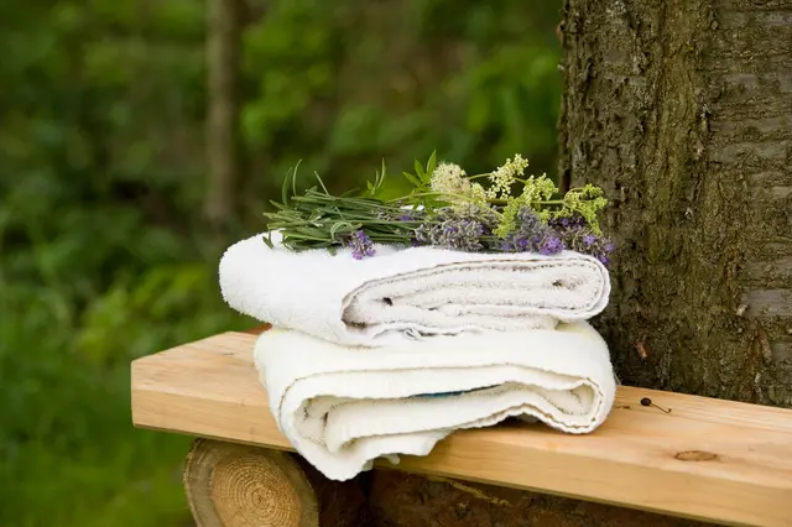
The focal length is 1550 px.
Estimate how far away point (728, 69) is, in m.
1.349
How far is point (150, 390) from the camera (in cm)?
138.8
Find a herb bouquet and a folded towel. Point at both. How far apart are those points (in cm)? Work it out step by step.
Herb bouquet: pixel (448, 213), depth: about 136.4 cm
Folded towel: pixel (408, 292), depth: about 127.3 cm
Gap across the image: about 7.7 cm
Depth gap = 136.4 - 127.3 = 9.1 cm
Straight-line distance = sqrt(gap across the image^2 + depth gap^2) = sqrt(7.7^2 + 9.1^2) = 11.9 cm
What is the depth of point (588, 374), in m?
1.219
